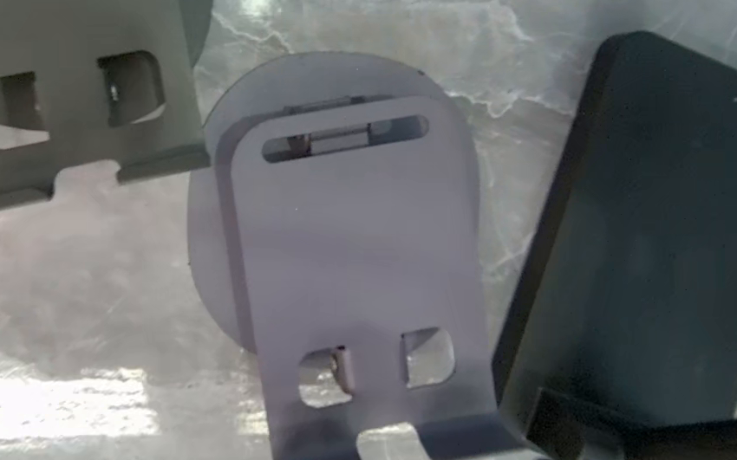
Measured from the camera, pixel (557,437) is 17.7cm away.
Pixel (259,51) sits 15.6cm from the camera.
The range from the camera to pixel (645,138) is 18.7cm.
The range from the camera to pixel (505,27) is 17.8cm.
